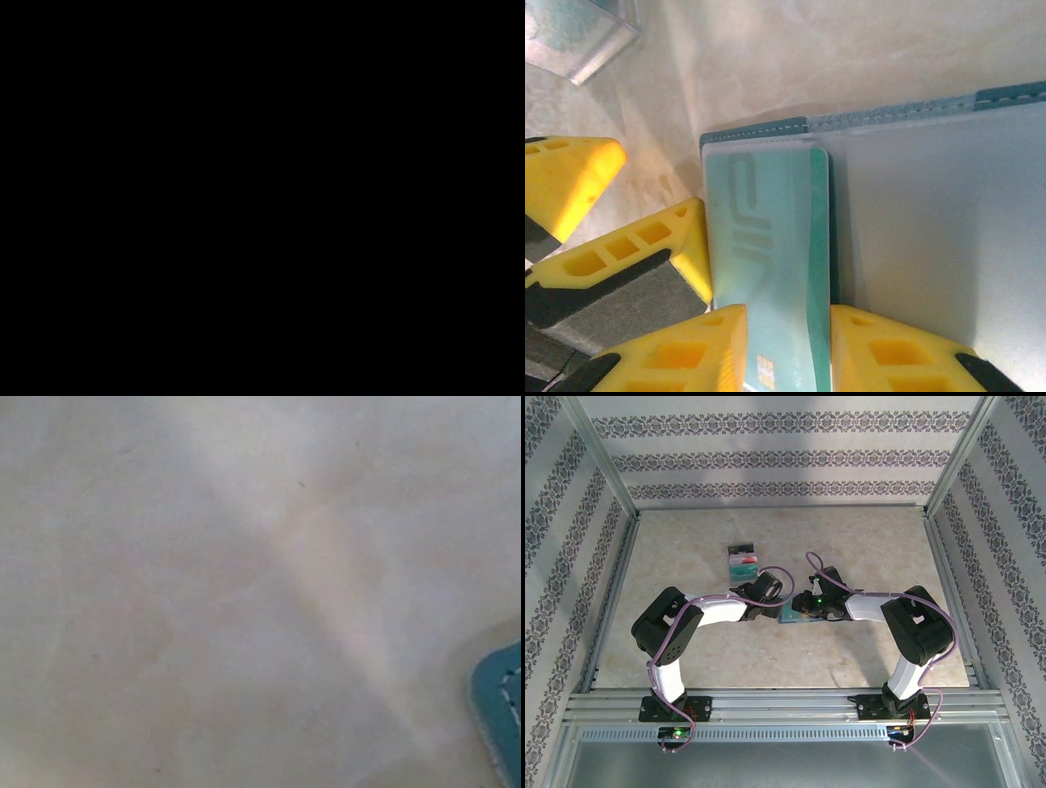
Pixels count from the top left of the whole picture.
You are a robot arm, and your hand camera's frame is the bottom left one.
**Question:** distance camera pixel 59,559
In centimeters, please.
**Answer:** 10.3 cm.

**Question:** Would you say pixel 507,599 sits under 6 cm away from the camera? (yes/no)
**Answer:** no

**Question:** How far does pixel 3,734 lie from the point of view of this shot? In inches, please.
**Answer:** Pixel 3,734 sits about 3.9 in away.

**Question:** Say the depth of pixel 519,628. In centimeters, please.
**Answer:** About 10.1 cm from the camera.

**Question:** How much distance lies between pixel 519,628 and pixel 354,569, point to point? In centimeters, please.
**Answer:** I'd say 2.2 cm.

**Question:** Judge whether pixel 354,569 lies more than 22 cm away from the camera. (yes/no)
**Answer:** no

